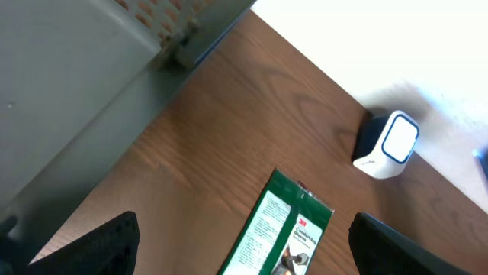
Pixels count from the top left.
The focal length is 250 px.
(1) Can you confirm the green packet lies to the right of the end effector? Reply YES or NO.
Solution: YES
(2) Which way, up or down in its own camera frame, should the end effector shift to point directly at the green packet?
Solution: down
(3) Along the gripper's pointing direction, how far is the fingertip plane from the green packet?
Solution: 22cm
